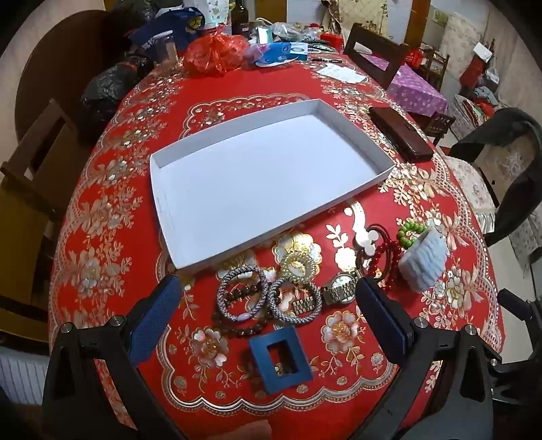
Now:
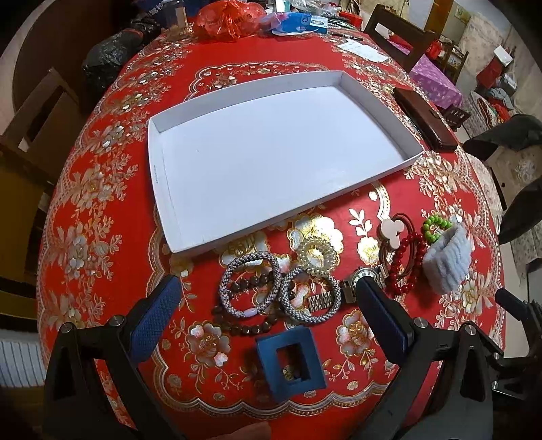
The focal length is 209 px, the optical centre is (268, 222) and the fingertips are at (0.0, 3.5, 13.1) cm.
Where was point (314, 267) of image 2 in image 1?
[296, 276]
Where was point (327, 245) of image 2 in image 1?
[307, 257]
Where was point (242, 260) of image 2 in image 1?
[235, 272]
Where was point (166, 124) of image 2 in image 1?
[165, 159]
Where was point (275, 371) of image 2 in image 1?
[268, 367]
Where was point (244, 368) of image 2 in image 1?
[241, 367]
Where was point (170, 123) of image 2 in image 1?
[168, 159]
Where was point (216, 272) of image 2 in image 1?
[214, 284]
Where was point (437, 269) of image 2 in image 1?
[412, 269]
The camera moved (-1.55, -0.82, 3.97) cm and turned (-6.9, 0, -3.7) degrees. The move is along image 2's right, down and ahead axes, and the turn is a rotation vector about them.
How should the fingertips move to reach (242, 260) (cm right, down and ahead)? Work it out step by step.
Match in image 1: (235, 272)
Lens distortion: too large to triangulate
Estimated depth ≈ 18.5 cm
Right of the camera = (x − centre x) × depth / focal length = (242 − 268) × 18.5 / 209 = -2.3 cm
Down from the camera = (y − centre y) × depth / focal length = (260 − 222) × 18.5 / 209 = 3.4 cm
Offset = (right, down, depth) − fingertips = (-2.3, 3.4, 18.5) − (0.0, 3.5, 13.1) = (-2.3, -0.1, 5.4) cm
Between the fingers? no
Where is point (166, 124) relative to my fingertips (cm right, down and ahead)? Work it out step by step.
Match in image 1: (165, 159)
Lens distortion: too large to triangulate
Estimated depth ≈ 25.6 cm
Right of the camera ≈ -14.8 cm
Down from the camera ≈ -14.4 cm
Offset = (right, down, depth) − fingertips = (-14.8, -14.4, 25.6) − (0.0, 3.5, 13.1) = (-14.8, -17.9, 12.5) cm
Between the fingers? no
